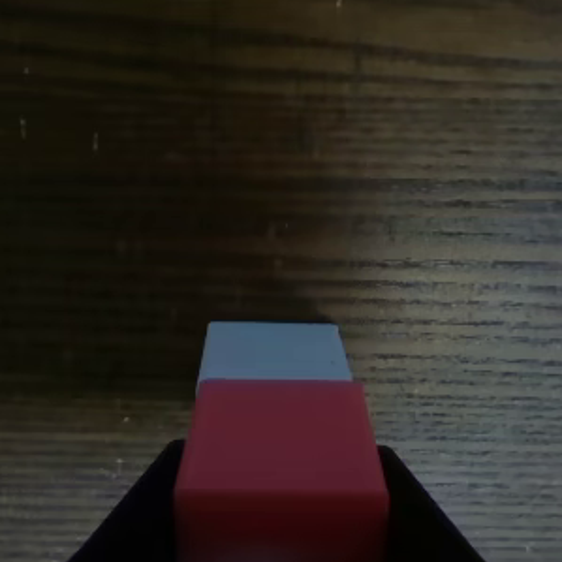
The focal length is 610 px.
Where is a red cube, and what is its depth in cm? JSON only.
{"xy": [279, 493], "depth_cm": 7.4}
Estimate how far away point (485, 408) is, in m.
0.129
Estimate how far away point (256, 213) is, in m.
0.116
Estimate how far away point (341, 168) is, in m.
0.114
